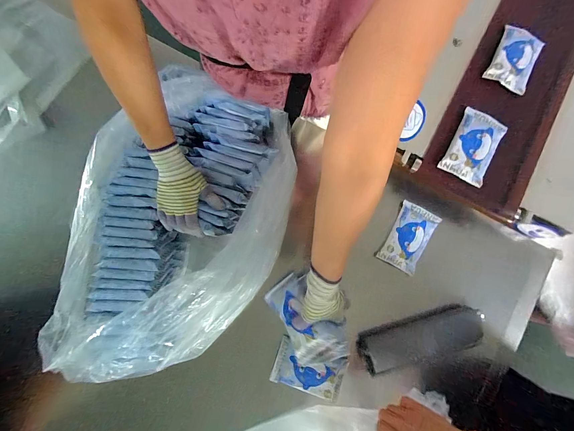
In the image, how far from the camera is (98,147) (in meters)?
0.476

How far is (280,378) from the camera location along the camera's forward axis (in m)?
0.519

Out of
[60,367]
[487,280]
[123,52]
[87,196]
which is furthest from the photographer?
[487,280]

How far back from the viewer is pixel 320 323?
45.4 cm

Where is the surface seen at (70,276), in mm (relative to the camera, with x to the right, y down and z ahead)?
(-385, 108, 463)

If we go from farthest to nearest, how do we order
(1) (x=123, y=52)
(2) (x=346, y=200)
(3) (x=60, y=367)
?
(3) (x=60, y=367) → (1) (x=123, y=52) → (2) (x=346, y=200)

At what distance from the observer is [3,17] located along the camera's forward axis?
60.6cm

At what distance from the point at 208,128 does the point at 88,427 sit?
0.983m

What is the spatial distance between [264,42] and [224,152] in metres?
0.278

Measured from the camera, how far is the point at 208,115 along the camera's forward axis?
0.540 meters

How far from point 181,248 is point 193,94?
321 millimetres

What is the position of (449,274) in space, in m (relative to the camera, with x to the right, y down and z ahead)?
(0.390, 0.142, 0.628)

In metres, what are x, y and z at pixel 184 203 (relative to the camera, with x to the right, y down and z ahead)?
(-0.190, -0.022, 0.481)

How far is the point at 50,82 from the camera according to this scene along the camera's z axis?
2.041 feet

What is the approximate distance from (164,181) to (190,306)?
22.7 cm

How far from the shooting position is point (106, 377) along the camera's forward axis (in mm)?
439

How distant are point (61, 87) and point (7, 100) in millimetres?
113

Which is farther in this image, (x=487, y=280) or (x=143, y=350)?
(x=487, y=280)

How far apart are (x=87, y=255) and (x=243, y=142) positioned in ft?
1.187

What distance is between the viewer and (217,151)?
52.5 centimetres

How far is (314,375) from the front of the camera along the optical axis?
513 millimetres

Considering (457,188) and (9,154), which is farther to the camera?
(9,154)

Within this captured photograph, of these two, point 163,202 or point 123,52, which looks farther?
point 163,202
